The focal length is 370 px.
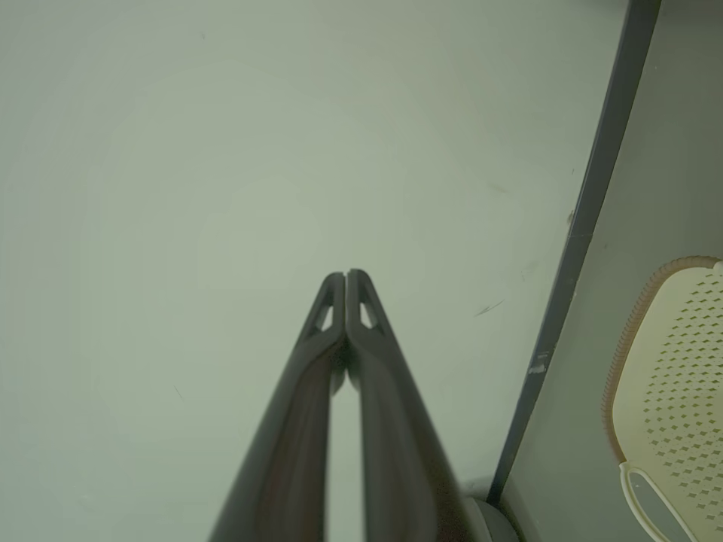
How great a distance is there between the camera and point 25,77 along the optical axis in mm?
378

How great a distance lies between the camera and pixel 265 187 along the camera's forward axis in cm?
52.3

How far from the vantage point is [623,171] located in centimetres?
59.6

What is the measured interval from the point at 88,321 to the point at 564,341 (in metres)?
0.880

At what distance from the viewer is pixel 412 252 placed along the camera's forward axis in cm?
63.7

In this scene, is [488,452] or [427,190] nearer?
[427,190]

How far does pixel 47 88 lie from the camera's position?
39.0 cm

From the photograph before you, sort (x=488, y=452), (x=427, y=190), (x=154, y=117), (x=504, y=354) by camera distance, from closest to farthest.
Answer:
(x=154, y=117)
(x=427, y=190)
(x=504, y=354)
(x=488, y=452)

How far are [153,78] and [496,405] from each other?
947 millimetres

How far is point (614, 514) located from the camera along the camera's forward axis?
27.42 inches

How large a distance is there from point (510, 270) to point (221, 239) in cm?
49.9

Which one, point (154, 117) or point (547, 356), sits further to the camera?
point (547, 356)

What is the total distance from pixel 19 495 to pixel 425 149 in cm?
115.6

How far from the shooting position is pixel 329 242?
596mm

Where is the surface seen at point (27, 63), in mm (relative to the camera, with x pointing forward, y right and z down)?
(372, -369, -231)

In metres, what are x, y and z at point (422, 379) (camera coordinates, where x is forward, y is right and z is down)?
(0.835, 0.132, 0.234)

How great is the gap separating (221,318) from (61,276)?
0.244 metres

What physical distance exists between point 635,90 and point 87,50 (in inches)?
27.63

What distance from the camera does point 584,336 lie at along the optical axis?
73.3 centimetres

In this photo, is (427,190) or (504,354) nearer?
(427,190)

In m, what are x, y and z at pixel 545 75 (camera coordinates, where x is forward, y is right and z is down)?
(0.509, 0.242, -0.258)

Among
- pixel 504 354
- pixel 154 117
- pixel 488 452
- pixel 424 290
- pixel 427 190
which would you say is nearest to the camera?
pixel 154 117

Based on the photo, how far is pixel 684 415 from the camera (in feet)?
1.552
